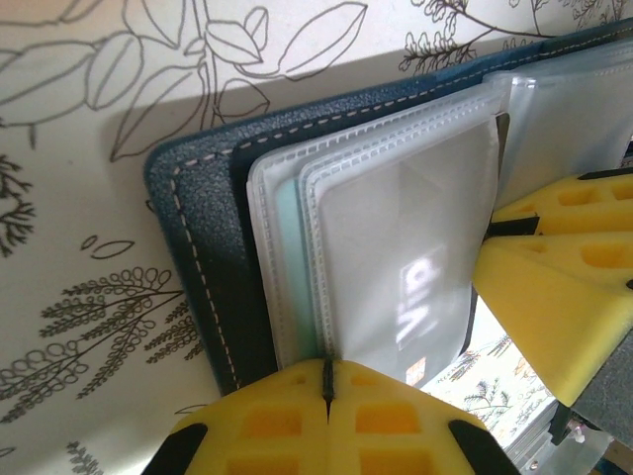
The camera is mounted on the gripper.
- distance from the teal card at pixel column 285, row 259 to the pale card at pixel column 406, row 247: 3.0 centimeters
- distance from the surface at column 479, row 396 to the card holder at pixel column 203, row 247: 18.2 centimeters
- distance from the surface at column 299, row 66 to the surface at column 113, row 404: 7.1 centimeters
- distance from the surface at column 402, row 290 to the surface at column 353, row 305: 1.5 centimeters
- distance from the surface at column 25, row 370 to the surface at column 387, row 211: 6.8 centimeters
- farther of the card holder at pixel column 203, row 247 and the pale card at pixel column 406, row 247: the pale card
